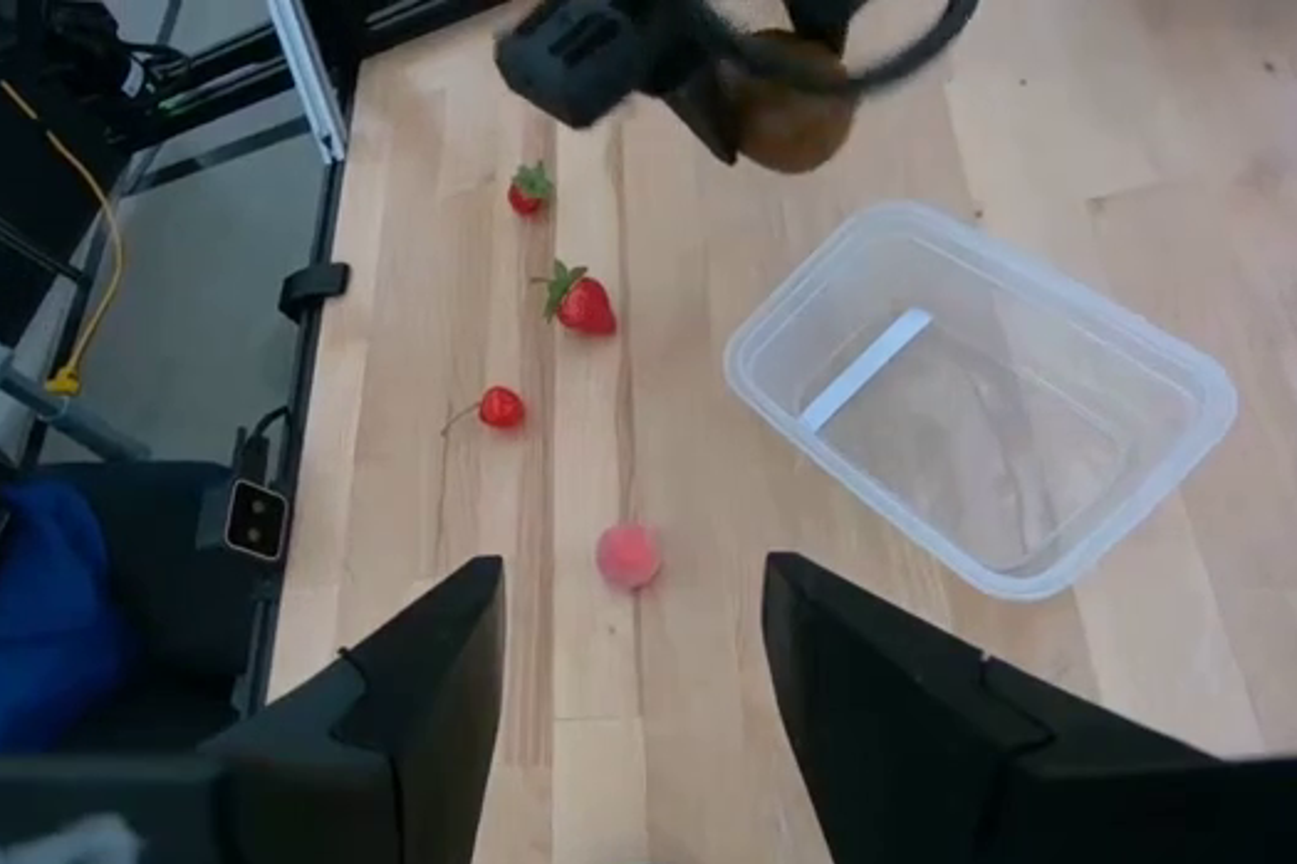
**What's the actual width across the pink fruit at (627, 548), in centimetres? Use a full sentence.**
The estimated width of the pink fruit at (627, 548) is 3.0 cm.

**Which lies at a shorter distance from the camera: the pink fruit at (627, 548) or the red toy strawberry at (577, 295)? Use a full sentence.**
In this photo, of the pink fruit at (627, 548) and the red toy strawberry at (577, 295), the one closer to the camera is the pink fruit.

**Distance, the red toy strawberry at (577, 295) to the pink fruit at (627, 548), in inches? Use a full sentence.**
Between the red toy strawberry at (577, 295) and the pink fruit at (627, 548), the distance is 5.9 in.

